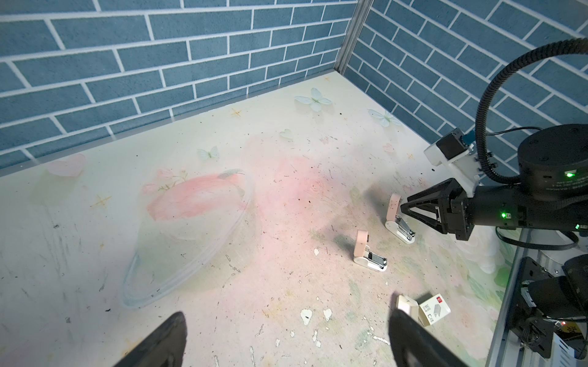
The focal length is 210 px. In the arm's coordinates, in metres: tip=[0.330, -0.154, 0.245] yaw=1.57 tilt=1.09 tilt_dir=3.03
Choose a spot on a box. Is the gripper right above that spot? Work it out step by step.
Box: at (433, 309)
Where the gripper would land: (247, 343)
Error right in the image ≈ 0.307 m
Error up in the image ≈ 0.044 m
Image right, in the arm's axes = (cos(yaw), sin(yaw)) = (cos(1.57), sin(1.57)) = (0.001, 1.000)
Image up, in the arm's axes = (-sin(yaw), cos(yaw)) = (-1.000, 0.001)
Move = error right × image right + error up × image up = 0.307 × (0.001, 1.000) + 0.044 × (-1.000, 0.001) = (-0.044, 0.307) m
Goal = tip + move = (0.330, -0.154) + (-0.044, 0.307) = (0.286, 0.153) m
Distance to move = √((-0.044)² + 0.307²) = 0.310 m
Lined up (within 0.02 m)? 0.310 ≥ 0.02, so no
